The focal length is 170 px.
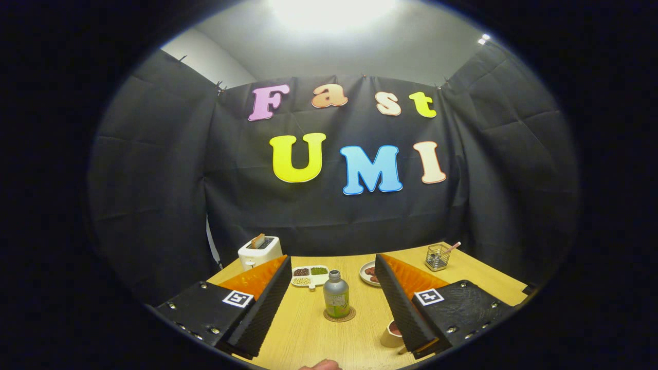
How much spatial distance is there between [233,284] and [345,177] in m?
0.775

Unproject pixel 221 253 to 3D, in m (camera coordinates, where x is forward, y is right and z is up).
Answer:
(0.802, -0.699, -0.438)

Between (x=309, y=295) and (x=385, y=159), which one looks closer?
(x=309, y=295)

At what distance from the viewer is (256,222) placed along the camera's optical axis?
0.810 meters

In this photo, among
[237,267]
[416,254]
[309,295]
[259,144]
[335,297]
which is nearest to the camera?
[335,297]

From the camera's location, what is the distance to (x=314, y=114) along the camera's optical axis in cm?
81.0

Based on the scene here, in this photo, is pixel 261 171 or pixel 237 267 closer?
pixel 237 267

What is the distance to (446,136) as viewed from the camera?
2.813 ft

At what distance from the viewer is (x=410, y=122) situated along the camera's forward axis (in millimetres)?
841

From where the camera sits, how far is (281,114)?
80.0 cm

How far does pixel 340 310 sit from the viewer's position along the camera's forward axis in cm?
31.1

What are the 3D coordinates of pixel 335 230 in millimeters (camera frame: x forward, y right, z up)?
(830, 2, -224)

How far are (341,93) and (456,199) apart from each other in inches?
39.84

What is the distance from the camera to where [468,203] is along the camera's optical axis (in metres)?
0.825

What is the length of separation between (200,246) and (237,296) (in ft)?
3.278

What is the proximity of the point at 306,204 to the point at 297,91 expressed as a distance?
74.8 centimetres

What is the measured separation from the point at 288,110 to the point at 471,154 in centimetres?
113.5

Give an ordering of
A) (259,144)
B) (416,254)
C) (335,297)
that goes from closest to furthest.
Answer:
1. (335,297)
2. (416,254)
3. (259,144)

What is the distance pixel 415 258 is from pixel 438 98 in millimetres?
1185

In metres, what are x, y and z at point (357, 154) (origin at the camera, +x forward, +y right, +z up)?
(0.832, 0.115, 0.215)

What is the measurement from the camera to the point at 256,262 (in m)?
0.471

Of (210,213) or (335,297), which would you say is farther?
(210,213)

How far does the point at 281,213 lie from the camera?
2.671ft
